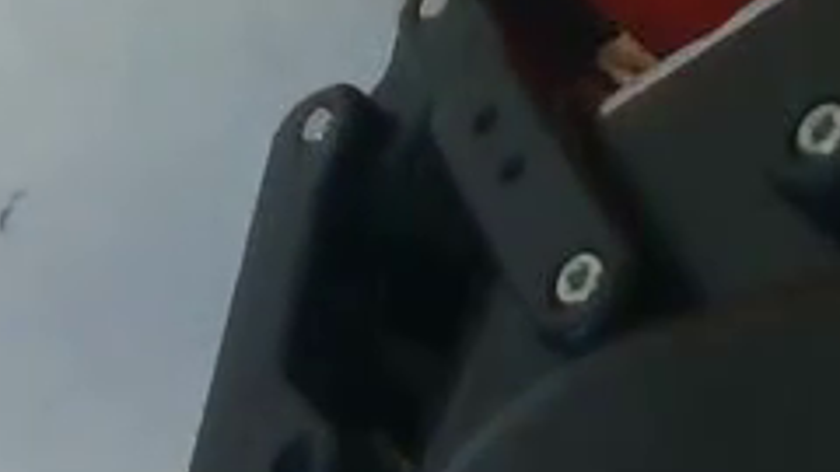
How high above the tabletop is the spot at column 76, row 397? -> 0.0 centimeters
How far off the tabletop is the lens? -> 32.3 centimeters
